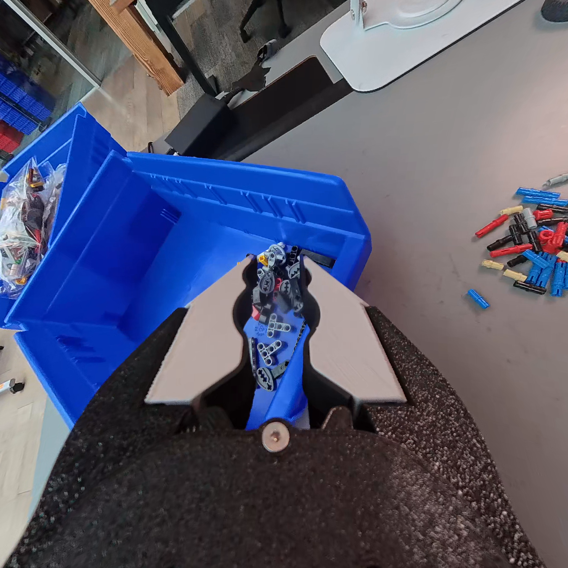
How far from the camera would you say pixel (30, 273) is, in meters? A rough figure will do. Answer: I'd say 0.34m.
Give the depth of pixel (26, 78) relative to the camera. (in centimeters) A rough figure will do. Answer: Close to 320cm.
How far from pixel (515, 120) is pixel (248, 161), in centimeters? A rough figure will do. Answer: Around 28cm, point to point.
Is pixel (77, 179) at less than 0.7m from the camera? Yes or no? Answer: Yes
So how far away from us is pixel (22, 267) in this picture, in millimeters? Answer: It's about 326mm away.
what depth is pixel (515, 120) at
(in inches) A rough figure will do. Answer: Roughly 8in.
